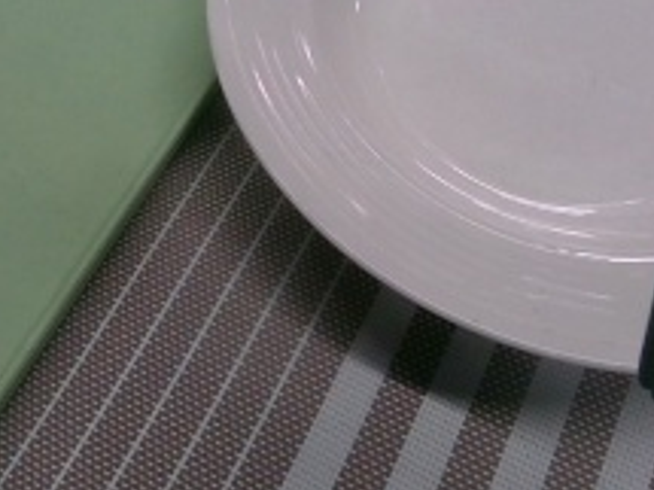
Let me know the depth of pixel (588, 80). (Unit: metres)
=> 0.208
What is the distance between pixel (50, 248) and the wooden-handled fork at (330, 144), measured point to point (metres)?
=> Wooden-handled fork not found.
Locate a striped mat and estimate the distance from the camera (metres).
=> (293, 412), 0.173m
